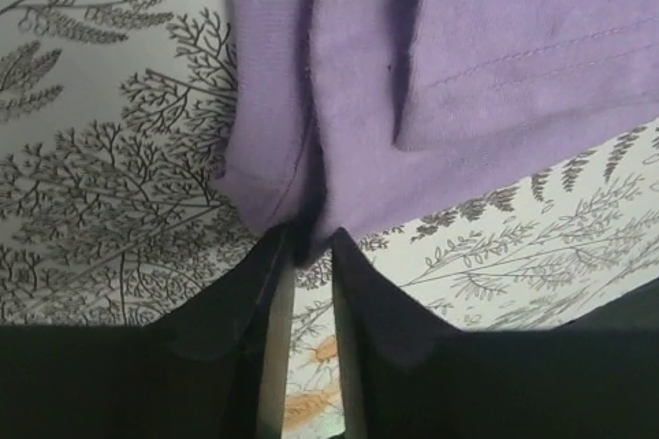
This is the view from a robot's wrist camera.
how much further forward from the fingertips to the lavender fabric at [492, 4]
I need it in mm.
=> roughly 15 mm
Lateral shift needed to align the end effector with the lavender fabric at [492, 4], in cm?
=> 3.8 cm right
